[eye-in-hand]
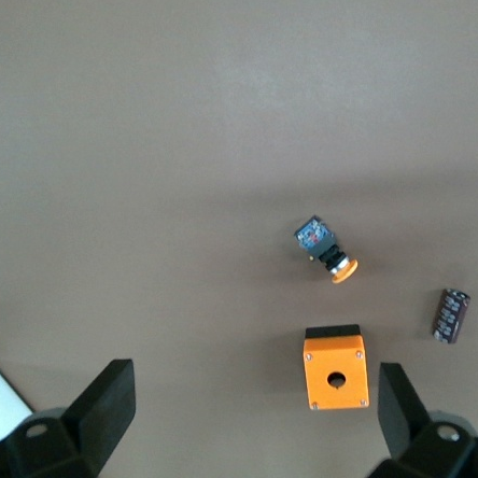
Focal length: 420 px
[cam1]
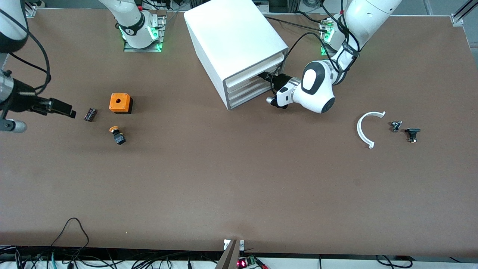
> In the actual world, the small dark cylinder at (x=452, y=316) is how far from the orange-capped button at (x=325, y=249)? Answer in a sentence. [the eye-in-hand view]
The real-world distance between the small dark cylinder at (x=452, y=316) and the orange-capped button at (x=325, y=249) is approximately 17.4cm.
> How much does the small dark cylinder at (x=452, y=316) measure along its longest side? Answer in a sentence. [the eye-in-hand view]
In real life, the small dark cylinder at (x=452, y=316) is about 6.5cm long.
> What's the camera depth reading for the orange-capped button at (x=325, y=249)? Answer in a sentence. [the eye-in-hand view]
The orange-capped button at (x=325, y=249) is at a depth of 49.0cm.
